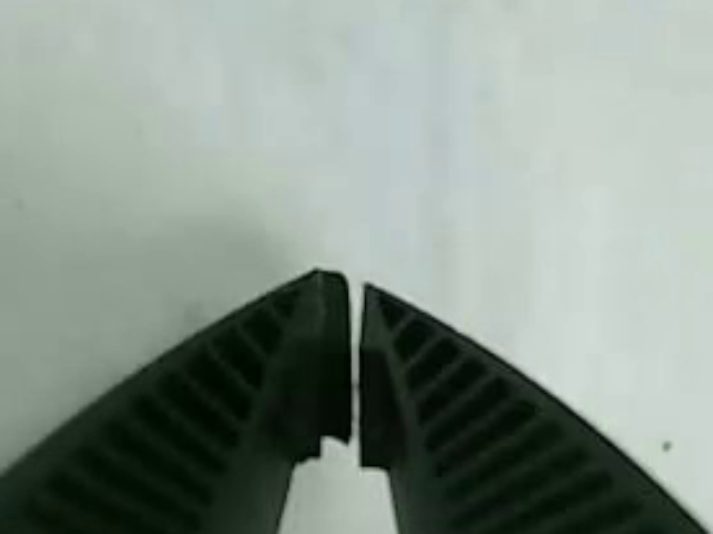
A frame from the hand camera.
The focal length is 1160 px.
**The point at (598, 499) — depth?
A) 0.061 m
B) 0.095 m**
B

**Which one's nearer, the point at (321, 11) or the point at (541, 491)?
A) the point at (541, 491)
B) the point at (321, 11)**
A

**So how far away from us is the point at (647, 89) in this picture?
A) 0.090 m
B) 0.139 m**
B

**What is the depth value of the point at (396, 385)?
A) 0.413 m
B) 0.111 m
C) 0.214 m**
B

